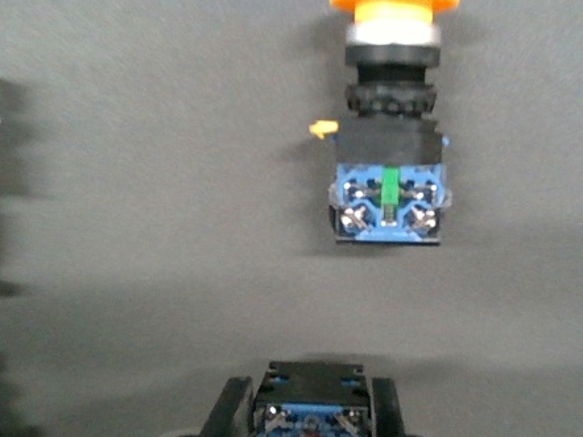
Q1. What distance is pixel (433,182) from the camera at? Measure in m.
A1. About 0.151 meters

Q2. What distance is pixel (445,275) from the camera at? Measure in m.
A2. About 0.181 meters

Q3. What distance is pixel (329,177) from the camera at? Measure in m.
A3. About 0.180 meters

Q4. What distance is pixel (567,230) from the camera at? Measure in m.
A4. About 0.175 meters

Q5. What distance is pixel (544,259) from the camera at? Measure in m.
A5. About 0.177 meters

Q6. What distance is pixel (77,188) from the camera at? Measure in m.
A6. About 0.189 meters

